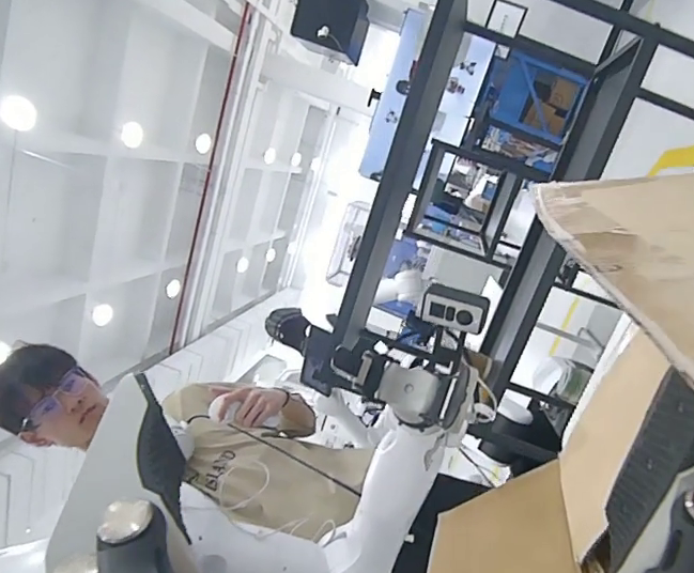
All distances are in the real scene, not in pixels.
the spot at pixel (68, 536) ↔ the spot at pixel (467, 515) distance: 38.3 cm
the spot at pixel (302, 245) to the spot at pixel (104, 179) dist: 232.4 cm
the spot at pixel (467, 515) camera distance: 40.9 cm
viewer distance to the spot at pixel (357, 384): 49.2 cm
more distant: the spot at pixel (104, 179) or the spot at pixel (302, 245): the spot at pixel (302, 245)
distance from the spot at pixel (21, 561) to the spot at pixel (401, 506): 39.0 cm
the spot at pixel (401, 506) depth from viewpoint: 63.6 cm
the spot at pixel (68, 536) depth value: 8.8 cm
